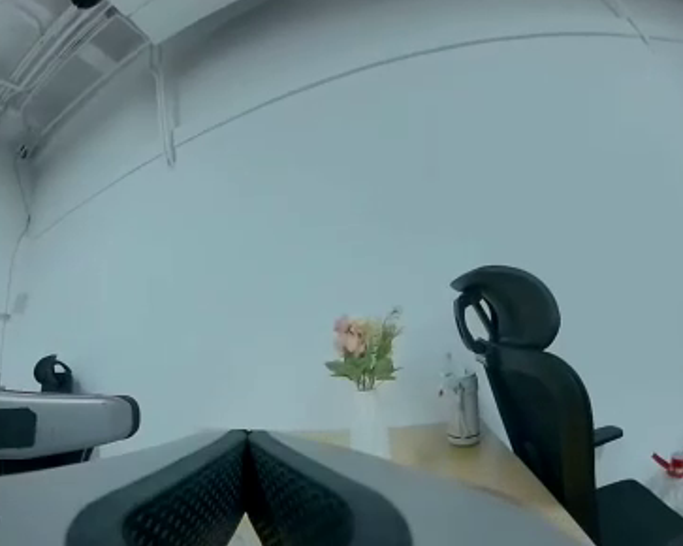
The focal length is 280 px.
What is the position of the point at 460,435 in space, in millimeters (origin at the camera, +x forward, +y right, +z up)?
(655, 312, -389)

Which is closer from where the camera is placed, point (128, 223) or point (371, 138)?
point (371, 138)

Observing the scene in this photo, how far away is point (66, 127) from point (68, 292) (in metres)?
1.536

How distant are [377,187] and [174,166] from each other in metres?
1.002

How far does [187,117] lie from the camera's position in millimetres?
1286

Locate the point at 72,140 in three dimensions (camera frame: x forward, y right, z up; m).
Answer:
(1.468, -2.010, 1.130)

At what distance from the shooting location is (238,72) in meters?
1.286

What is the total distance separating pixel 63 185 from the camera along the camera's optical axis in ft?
4.598

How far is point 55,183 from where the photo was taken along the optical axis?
143.0 cm

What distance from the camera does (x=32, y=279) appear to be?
1312mm

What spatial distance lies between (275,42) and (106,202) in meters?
1.346

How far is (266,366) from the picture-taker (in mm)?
977

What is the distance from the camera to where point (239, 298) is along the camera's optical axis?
1.040 m

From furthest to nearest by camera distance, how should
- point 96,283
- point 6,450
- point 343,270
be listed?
point 96,283 > point 343,270 > point 6,450

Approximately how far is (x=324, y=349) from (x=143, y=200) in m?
1.190

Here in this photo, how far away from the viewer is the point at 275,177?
111.3 centimetres

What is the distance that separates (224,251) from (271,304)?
30.8cm

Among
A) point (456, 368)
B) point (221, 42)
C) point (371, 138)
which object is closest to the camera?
point (456, 368)

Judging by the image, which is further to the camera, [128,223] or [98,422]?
[128,223]

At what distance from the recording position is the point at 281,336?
990mm

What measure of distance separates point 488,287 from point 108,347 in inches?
62.91

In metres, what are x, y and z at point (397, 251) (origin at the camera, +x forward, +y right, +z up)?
(0.992, 0.192, 0.073)

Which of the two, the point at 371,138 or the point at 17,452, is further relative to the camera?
the point at 371,138
